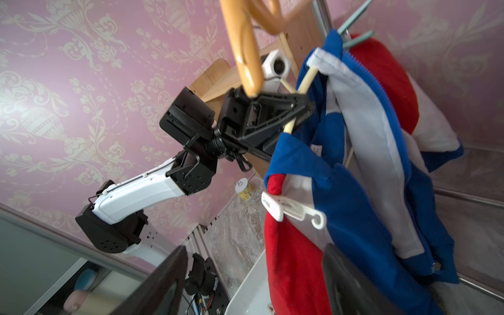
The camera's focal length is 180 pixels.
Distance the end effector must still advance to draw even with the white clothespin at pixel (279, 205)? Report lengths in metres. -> 0.061 m
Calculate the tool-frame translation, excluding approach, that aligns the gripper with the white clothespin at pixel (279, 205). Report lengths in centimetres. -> right by 2.3 cm; down by 2.1 cm
